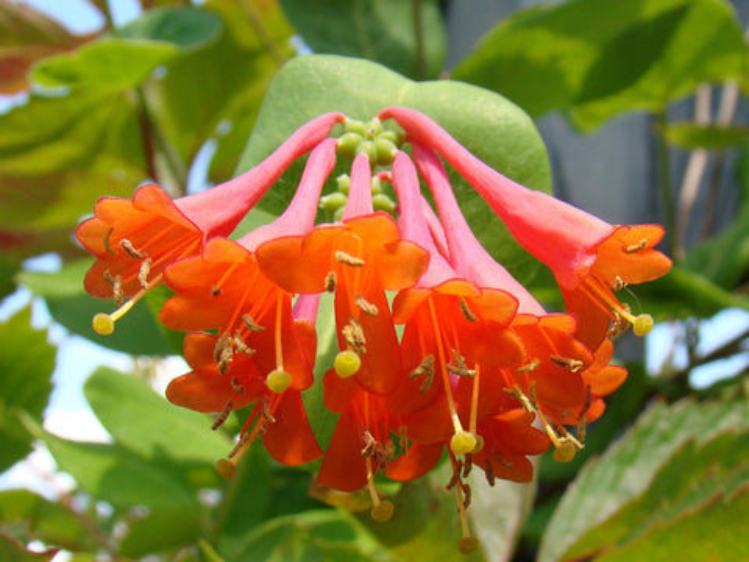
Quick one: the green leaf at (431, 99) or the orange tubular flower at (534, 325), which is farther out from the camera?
The green leaf.

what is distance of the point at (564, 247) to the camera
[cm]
14.8 centimetres.

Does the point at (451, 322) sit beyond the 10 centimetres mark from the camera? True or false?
True.

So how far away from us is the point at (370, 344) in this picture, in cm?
13.9 centimetres.

